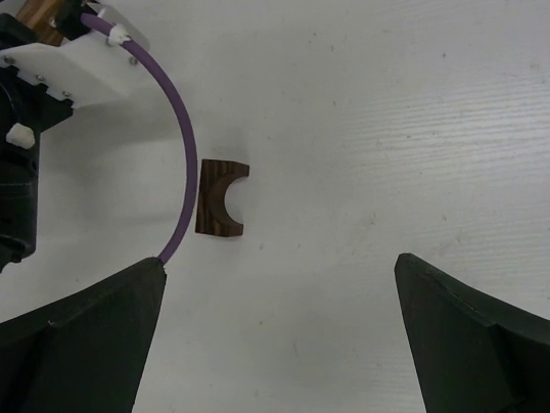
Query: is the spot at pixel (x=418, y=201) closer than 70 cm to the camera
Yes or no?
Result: Yes.
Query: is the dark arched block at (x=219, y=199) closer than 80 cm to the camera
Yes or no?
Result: Yes.
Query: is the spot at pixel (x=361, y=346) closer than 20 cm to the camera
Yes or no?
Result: No.
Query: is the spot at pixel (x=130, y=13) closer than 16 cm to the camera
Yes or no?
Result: No.
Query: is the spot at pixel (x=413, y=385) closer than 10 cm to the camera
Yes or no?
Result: No.
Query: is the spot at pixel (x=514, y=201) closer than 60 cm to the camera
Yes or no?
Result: Yes.
